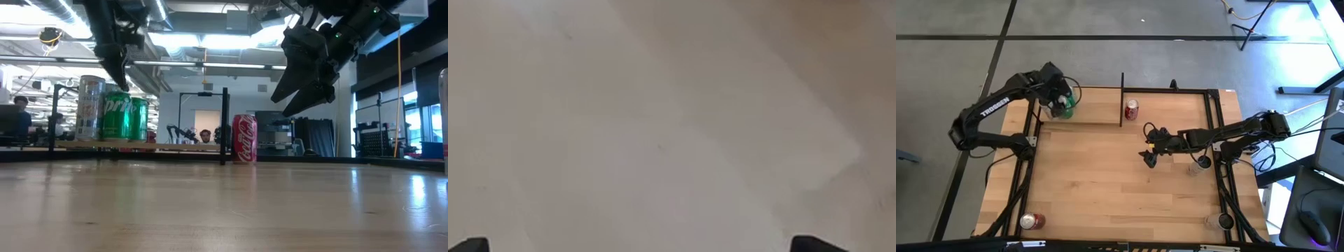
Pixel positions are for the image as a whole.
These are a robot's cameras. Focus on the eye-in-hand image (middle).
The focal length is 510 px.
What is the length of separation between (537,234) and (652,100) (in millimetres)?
83

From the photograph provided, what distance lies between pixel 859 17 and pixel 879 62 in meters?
0.025

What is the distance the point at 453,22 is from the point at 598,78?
0.097 meters

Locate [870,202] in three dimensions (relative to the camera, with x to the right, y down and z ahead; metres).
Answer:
(0.079, 0.031, 0.219)

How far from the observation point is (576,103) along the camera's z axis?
25.1 cm

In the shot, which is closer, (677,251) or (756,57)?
(677,251)

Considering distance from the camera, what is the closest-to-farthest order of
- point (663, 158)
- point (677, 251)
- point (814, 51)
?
point (677, 251), point (663, 158), point (814, 51)

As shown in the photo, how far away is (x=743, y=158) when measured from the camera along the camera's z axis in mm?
231

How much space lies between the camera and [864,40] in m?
0.255

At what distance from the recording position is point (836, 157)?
0.229 m

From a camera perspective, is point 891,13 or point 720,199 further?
point 891,13

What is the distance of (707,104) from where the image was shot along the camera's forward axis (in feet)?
0.804

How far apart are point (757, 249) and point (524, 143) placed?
118 mm

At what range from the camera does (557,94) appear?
9.99 inches

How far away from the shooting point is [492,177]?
23.5cm

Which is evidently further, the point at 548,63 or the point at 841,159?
the point at 548,63

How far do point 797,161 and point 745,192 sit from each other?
2.6 centimetres

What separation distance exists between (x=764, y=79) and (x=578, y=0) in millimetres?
109

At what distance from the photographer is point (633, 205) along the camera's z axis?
22.4 cm

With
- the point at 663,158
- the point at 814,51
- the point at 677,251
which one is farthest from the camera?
the point at 814,51

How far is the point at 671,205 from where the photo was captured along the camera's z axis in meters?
0.223

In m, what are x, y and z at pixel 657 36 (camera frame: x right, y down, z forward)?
(-0.009, -0.045, 0.265)

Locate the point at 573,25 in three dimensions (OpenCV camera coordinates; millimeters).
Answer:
(-53, -53, 273)
